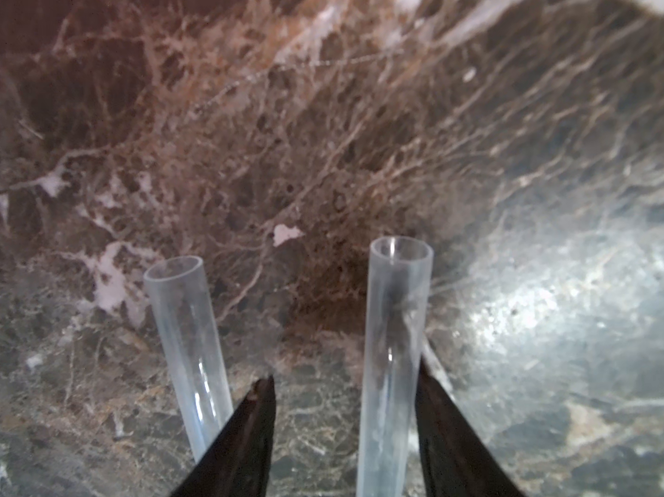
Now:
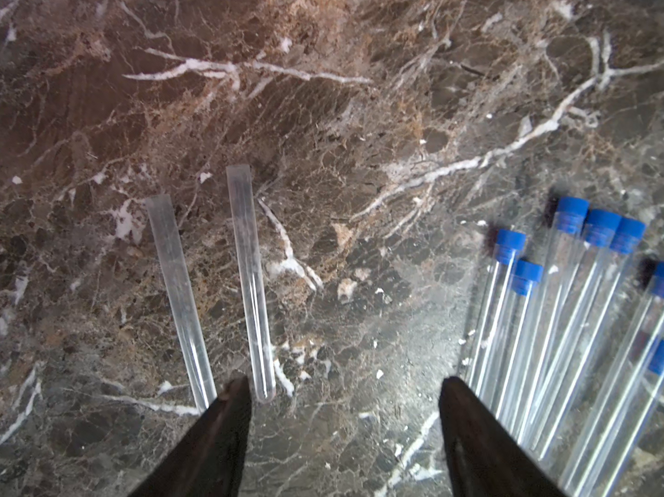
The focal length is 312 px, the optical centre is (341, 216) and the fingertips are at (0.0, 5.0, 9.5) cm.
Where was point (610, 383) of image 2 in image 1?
out of view
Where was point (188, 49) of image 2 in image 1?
out of view
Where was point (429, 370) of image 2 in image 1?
out of view
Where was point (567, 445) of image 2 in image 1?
out of view
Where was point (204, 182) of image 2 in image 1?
[281, 245]
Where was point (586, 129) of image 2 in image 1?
out of view
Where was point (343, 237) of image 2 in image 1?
[583, 434]
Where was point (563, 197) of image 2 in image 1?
out of view
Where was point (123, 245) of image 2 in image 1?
[110, 323]
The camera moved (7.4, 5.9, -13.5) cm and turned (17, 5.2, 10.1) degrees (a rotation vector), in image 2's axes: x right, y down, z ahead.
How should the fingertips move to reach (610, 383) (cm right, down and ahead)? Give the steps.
Match in image 1: out of view, so can't triangulate
Depth ≈ 20.7 cm
Right of the camera ≈ 18.0 cm
Down from the camera ≈ 10.5 cm
Offset = (right, down, depth) − fingertips = (18.0, 10.5, 20.7) − (0.0, 5.0, 9.5) = (18.0, 5.5, 11.2) cm
Would the fingertips close on that exact spot? no
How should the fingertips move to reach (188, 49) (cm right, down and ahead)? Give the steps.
Match in image 1: out of view, so can't triangulate
Depth ≈ 21.5 cm
Right of the camera ≈ -10.5 cm
Down from the camera ≈ -10.8 cm
Offset = (right, down, depth) − fingertips = (-10.5, -10.8, 21.5) − (0.0, 5.0, 9.5) = (-10.5, -15.8, 12.0) cm
Would the fingertips close on that exact spot? no
